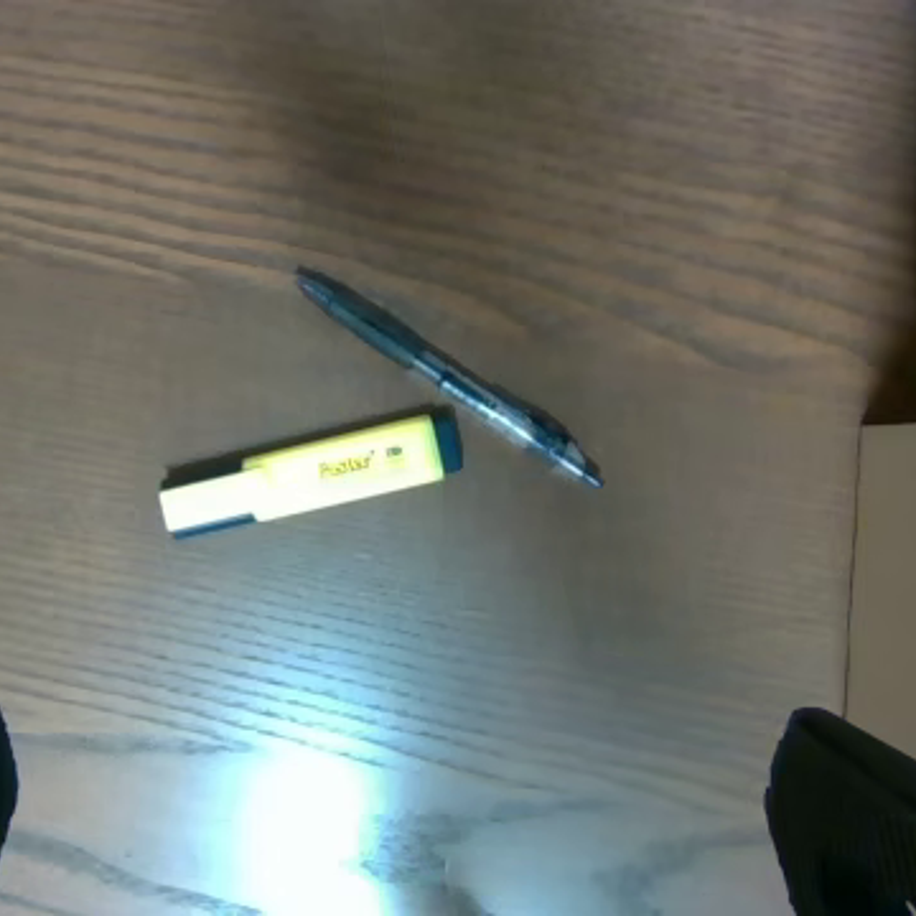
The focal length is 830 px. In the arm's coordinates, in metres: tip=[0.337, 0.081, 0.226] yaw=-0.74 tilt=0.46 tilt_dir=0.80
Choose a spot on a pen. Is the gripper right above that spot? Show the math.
Pen: pixel (527, 428)
Spot straight below the gripper: (373, 547)
Error right in the picture ≈ 0.060 m
Error up in the picture ≈ 0.047 m
Picture right, in the arm's axes = (cos(yaw), sin(yaw)) = (cos(-0.74), sin(-0.74)) = (0.738, -0.674)
Picture up, in the arm's axes = (-sin(yaw), cos(yaw)) = (0.674, 0.738)
Move = error right · picture right + error up · picture up = 0.060 · (0.738, -0.674) + 0.047 · (0.674, 0.738) = (0.076, -0.006) m
New position = tip + move = (0.337, 0.081) + (0.076, -0.006) = (0.413, 0.075) m
Distance to move = √(0.076² + (-0.006)²) = 0.076 m
Lined up (within 0.02 m)? 0.076 ≥ 0.02, so no
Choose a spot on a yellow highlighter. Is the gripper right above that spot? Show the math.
Yellow highlighter: pixel (393, 456)
Spot straight below the gripper: (373, 547)
Error right in the picture ≈ 0.007 m
Error up in the picture ≈ 0.036 m
Picture right, in the arm's axes = (cos(yaw), sin(yaw)) = (cos(-0.74), sin(-0.74)) = (0.738, -0.674)
Picture up, in the arm's axes = (-sin(yaw), cos(yaw)) = (0.674, 0.738)
Move = error right · picture right + error up · picture up = 0.007 · (0.738, -0.674) + 0.036 · (0.674, 0.738) = (0.029, 0.022) m
New position = tip + move = (0.337, 0.081) + (0.029, 0.022) = (0.366, 0.103) m
Distance to move = √(0.029² + 0.022²) = 0.036 m
Lined up (within 0.02 m)? 0.036 ≥ 0.02, so no
